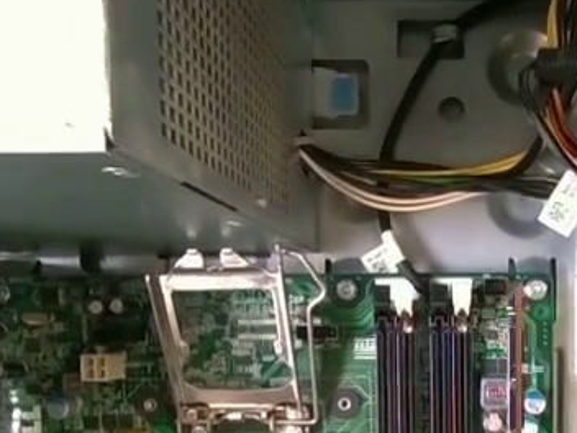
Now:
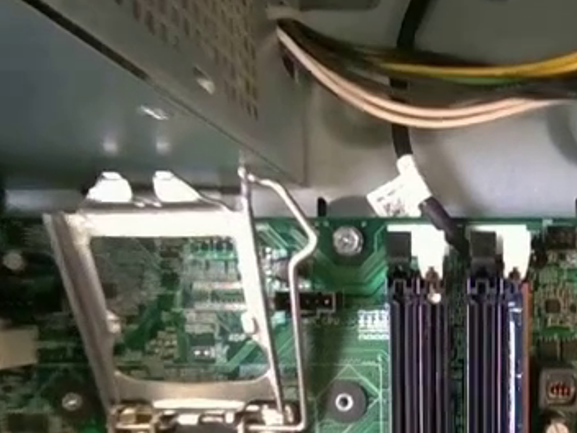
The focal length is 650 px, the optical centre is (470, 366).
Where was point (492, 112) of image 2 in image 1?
[448, 199]
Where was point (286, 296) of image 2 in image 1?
[303, 328]
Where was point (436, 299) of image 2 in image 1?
[409, 330]
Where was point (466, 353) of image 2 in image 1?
[430, 368]
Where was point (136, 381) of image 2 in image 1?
[198, 389]
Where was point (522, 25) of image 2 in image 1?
[468, 138]
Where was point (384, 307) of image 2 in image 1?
[372, 336]
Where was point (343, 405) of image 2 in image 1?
[343, 406]
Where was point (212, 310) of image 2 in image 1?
[250, 339]
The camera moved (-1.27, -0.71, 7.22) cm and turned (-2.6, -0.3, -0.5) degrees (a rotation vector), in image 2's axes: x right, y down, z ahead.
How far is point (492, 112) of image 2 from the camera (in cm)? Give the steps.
Match in image 1: (448, 199)
Lens distortion: small
Corrected for the turn = (448, 199) rotated by (2.6, 0.3, 0.5) degrees = (453, 167)
Parallax in y = 167 - 112 = 55 px
Pixels from centre = 167 - 366 = -199 px
Depth = (focal length * move down - pixels from centre * move ahead) / parallax = (650 * (-0.71) - (-199) * 7.22) / 55 = (-461.5 - (-1436.78)) / 55 = 975.28 / 55 = 17.7 cm
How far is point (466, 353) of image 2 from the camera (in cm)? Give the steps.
Match in image 1: (430, 368)
Lens distortion: small
Corrected for the turn = (430, 368) rotated by (2.6, 0.3, 0.5) degrees = (433, 338)
Parallax in x = 433 - 466 = -33 px
Pixels from centre = 433 - 470 = -37 px
Depth = (focal length * move right - pixels from centre * move ahead) / parallax = (650 * (-1.27) - (-37) * 7.22) / (-33) = (-825.5 - (-267.14)) / (-33) = -558.36 / (-33) = 16.9 cm
